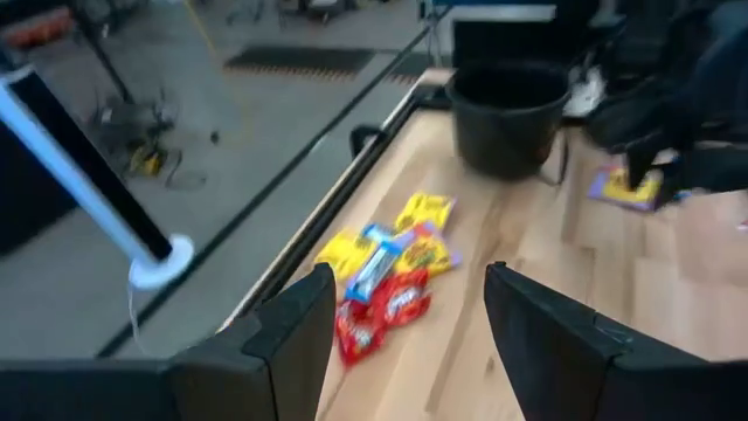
Prompt: Ignoring how they appear in the image, which is smaller: the red packet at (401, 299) or the black bucket at (507, 95)?
Response: The red packet.

Prompt: left or right: which way should the black bucket at (507, 95) move to be centred horizontally in the shot?
Response: Left.

Prompt: Determine whether the red packet is down or up from the black bucket at (507, 95) in the image.
Response: Down.

